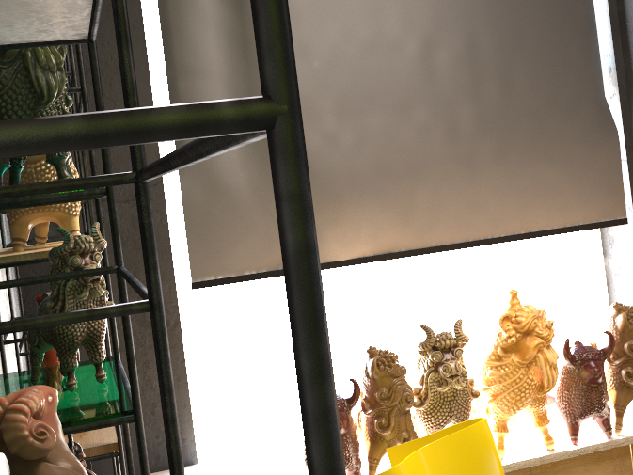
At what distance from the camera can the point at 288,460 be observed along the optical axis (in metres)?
3.52

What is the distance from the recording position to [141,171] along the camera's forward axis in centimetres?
66

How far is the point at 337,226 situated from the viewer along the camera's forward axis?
3.72 m

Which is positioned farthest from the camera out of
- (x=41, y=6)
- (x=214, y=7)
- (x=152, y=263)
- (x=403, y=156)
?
(x=403, y=156)

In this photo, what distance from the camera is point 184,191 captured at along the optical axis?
3532 millimetres

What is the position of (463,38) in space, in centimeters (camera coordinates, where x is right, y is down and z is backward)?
(69, -94, -391)

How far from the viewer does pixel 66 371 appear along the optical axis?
1395mm

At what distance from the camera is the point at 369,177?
3.76m

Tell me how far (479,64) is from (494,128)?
31 cm

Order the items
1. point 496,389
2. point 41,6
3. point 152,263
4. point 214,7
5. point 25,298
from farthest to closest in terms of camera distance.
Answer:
point 214,7 → point 496,389 → point 25,298 → point 41,6 → point 152,263

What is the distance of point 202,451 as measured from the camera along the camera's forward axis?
376cm

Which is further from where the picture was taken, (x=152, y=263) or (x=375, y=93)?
(x=375, y=93)

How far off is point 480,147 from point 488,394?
120 centimetres

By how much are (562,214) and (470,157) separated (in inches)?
22.0

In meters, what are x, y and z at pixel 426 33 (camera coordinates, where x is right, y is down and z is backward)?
(0.51, -0.95, -3.85)

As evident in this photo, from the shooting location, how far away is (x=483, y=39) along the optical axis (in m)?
3.94

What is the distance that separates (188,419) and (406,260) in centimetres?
133

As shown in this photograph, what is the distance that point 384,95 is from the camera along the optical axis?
3.79 metres

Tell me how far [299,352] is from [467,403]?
315cm

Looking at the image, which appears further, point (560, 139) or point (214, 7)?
point (560, 139)

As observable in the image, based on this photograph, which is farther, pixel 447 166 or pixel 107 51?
pixel 447 166

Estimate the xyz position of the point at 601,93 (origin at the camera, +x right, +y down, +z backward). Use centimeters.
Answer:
(141, -71, -416)

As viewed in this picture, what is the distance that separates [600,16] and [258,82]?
5.99ft
